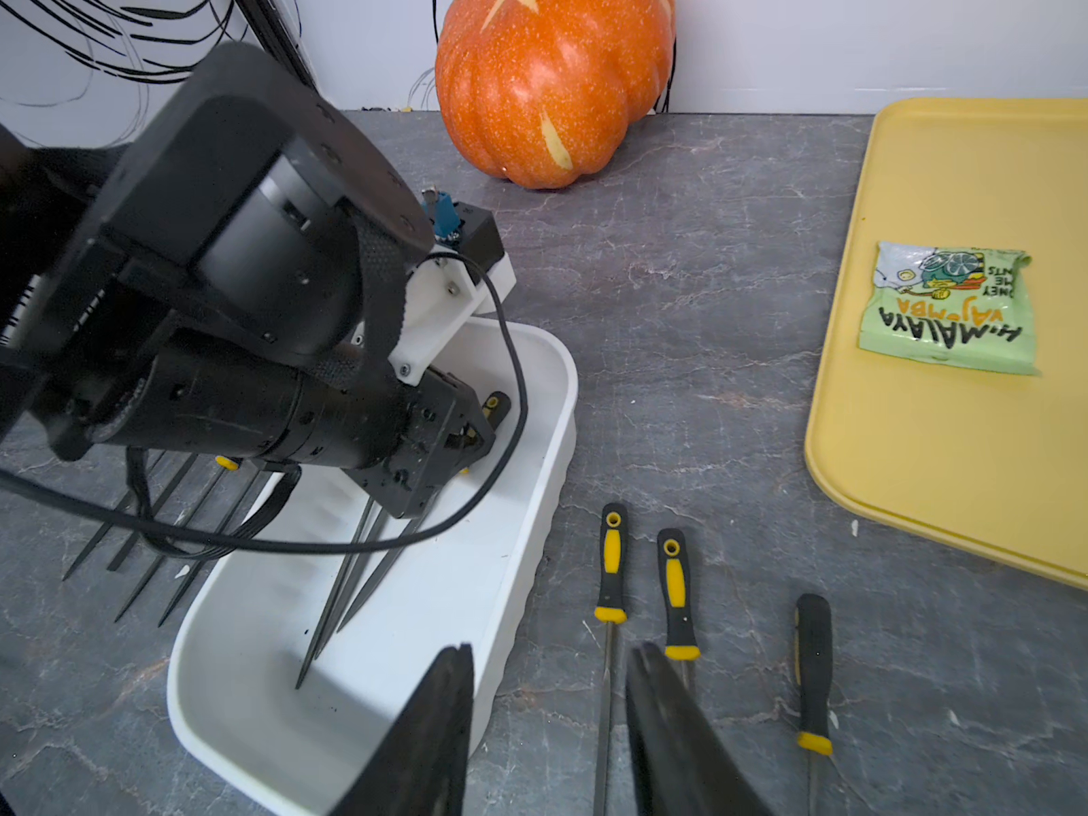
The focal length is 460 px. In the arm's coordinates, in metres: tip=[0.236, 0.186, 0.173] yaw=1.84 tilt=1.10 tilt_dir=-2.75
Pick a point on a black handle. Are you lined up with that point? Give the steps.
Black handle: at (608, 610)
Going straight down, the gripper lands at: (629, 720)
Offset right in the image ≈ -0.005 m
Offset up in the image ≈ 0.045 m
Image right, in the arm's axes = (cos(yaw), sin(yaw)) = (cos(1.84), sin(1.84)) = (-0.266, 0.964)
Image up, in the arm's axes = (-sin(yaw), cos(yaw)) = (-0.964, -0.266)
Move = offset right * image right + offset up * image up = -0.005 * (-0.266, 0.964) + 0.045 * (-0.964, -0.266) = (-0.042, -0.017) m
Target = tip + move = (0.236, 0.186) + (-0.042, -0.017) = (0.194, 0.169) m
Distance to move = sqrt((-0.042)^2 + (-0.017)^2) = 0.045 m
Lined up (within 0.02 m)? 0.045 >= 0.02, so no
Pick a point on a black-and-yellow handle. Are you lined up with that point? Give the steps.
Black-and-yellow handle: at (672, 542)
Going straight down, the gripper lands at: (629, 720)
Offset right in the image ≈ 0.032 m
Offset up in the image ≈ 0.076 m
Image right, in the arm's axes = (cos(yaw), sin(yaw)) = (cos(1.84), sin(1.84)) = (-0.266, 0.964)
Image up, in the arm's axes = (-sin(yaw), cos(yaw)) = (-0.964, -0.266)
Move = offset right * image right + offset up * image up = 0.032 * (-0.266, 0.964) + 0.076 * (-0.964, -0.266) = (-0.082, 0.011) m
Target = tip + move = (0.236, 0.186) + (-0.082, 0.011) = (0.154, 0.197) m
Distance to move = sqrt((-0.082)^2 + 0.011^2) = 0.083 m
Lined up (within 0.02 m)? 0.083 >= 0.02, so no
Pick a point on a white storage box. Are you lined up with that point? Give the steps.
White storage box: at (291, 743)
Going straight down, the gripper lands at: (629, 720)
Offset right in the image ≈ -0.163 m
Offset up in the image ≈ -0.010 m
Image right, in the arm's axes = (cos(yaw), sin(yaw)) = (cos(1.84), sin(1.84)) = (-0.266, 0.964)
Image up, in the arm's axes = (-sin(yaw), cos(yaw)) = (-0.964, -0.266)
Move = offset right * image right + offset up * image up = -0.163 * (-0.266, 0.964) + (-0.010) * (-0.964, -0.266) = (0.053, -0.154) m
Target = tip + move = (0.236, 0.186) + (0.053, -0.154) = (0.289, 0.032) m
Distance to move = sqrt(0.053^2 + (-0.154)^2) = 0.163 m
Lined up (within 0.02 m)? 0.163 >= 0.02, so no
